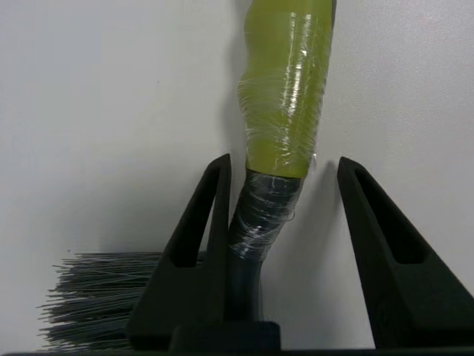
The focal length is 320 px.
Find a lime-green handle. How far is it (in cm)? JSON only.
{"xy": [287, 23], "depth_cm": 9.9}
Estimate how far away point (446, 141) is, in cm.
13.0
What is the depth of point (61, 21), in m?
0.130
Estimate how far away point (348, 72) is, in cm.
12.7
